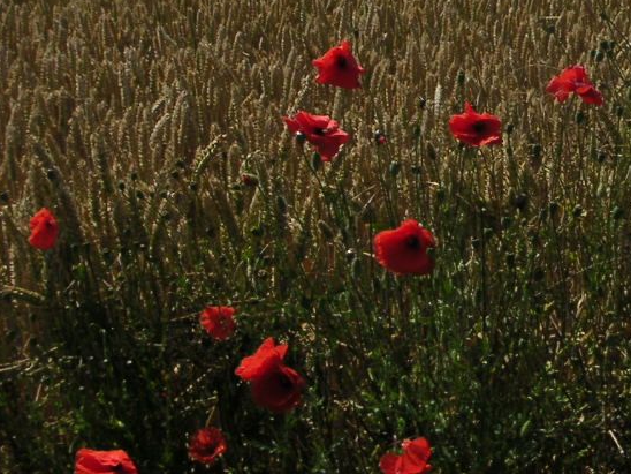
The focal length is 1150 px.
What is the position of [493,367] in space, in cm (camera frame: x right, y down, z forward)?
(24, 18, 154)

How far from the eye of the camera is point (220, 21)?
422cm

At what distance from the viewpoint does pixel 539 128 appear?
241 centimetres

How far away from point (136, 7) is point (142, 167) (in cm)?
230

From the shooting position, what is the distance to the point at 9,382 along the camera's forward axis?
1.79 meters

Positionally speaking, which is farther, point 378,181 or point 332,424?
point 378,181

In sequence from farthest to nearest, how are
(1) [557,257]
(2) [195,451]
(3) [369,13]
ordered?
(3) [369,13] > (1) [557,257] > (2) [195,451]

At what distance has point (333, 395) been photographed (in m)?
1.80

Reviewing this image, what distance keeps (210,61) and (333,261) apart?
1365 mm

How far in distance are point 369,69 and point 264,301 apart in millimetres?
1465

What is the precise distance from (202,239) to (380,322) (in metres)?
0.46

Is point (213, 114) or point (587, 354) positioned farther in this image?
point (213, 114)

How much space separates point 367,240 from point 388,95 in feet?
2.73

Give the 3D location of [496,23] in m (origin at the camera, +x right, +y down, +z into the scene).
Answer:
(0.60, -0.71, 3.75)

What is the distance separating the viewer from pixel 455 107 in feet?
7.86

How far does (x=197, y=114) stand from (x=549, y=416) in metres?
1.52

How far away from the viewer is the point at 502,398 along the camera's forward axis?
159cm

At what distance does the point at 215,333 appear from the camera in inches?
63.0

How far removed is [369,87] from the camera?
2.92 meters

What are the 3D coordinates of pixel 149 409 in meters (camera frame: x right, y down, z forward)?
(-0.23, 0.24, 1.69)

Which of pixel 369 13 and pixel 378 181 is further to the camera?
pixel 369 13

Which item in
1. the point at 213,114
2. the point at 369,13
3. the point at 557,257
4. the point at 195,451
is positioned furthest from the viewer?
the point at 369,13

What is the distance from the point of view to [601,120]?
2371mm
